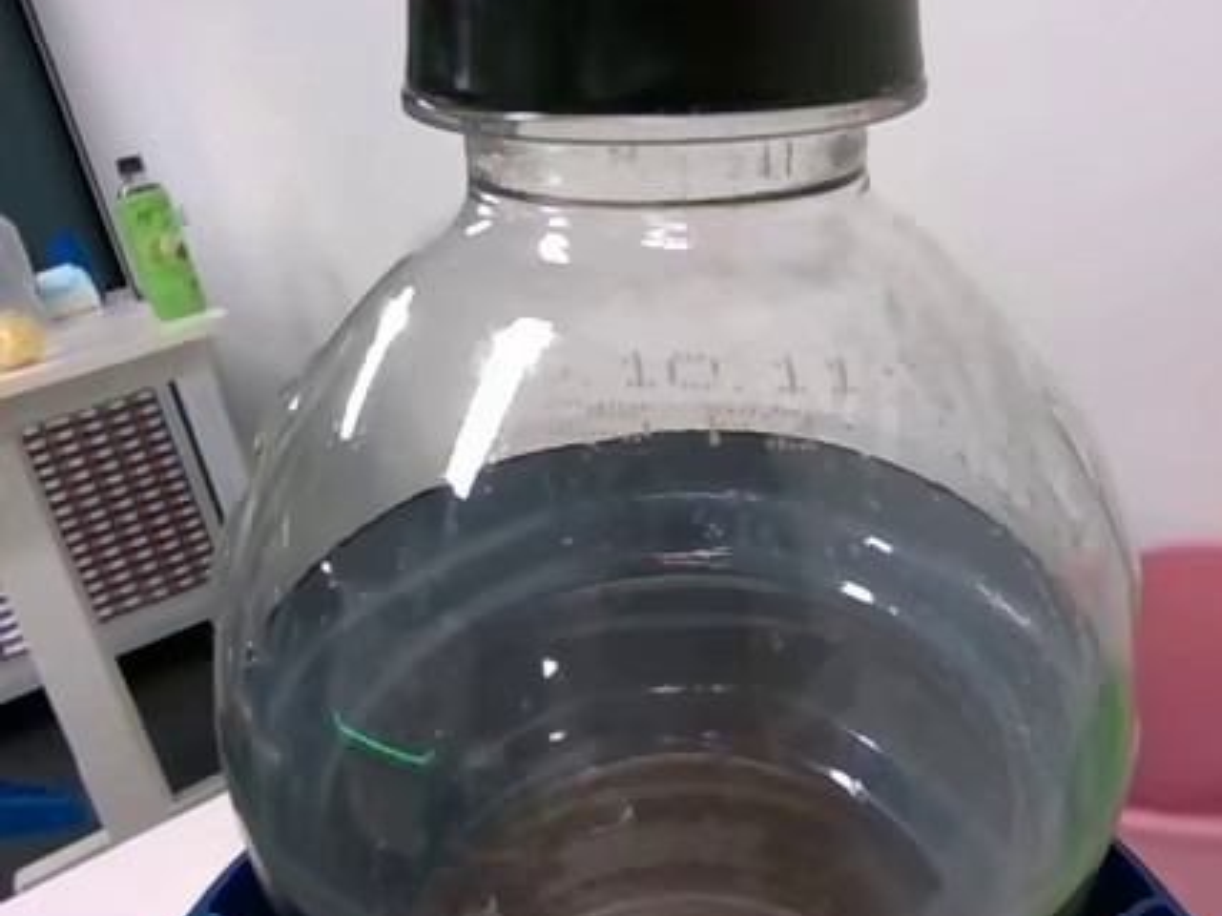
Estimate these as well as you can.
longest side of the bottle at column 155, row 233: 0.18 m
